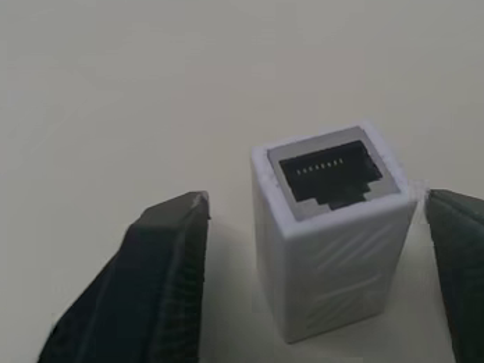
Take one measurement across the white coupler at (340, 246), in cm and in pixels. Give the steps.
Real span: about 3.4 cm
Endpoints: (316, 137), (357, 320)
Span in pixels = sqrt((357 - 316)^2 + (320 - 137)^2) = 188 px
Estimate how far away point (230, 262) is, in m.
0.107
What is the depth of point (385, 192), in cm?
8.1
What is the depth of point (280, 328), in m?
0.096
